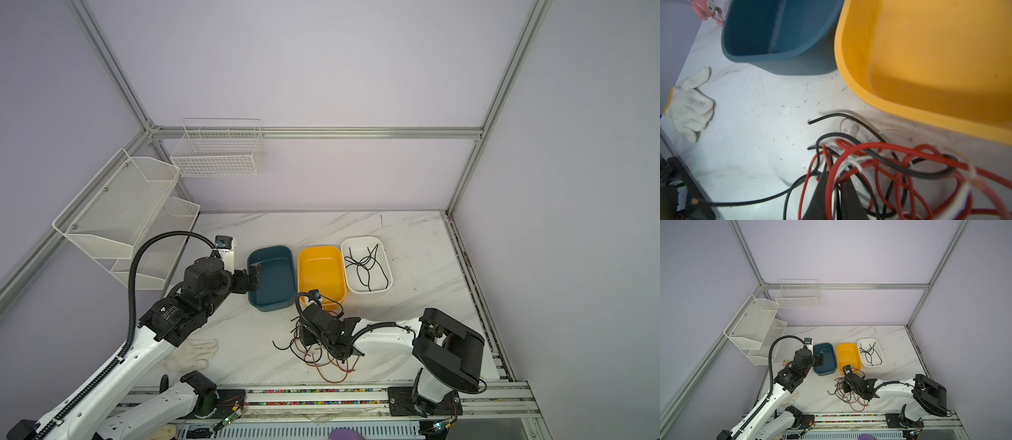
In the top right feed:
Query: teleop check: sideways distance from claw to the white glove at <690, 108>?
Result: 294 mm to the left
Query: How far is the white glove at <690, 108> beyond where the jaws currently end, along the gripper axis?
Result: 167 mm
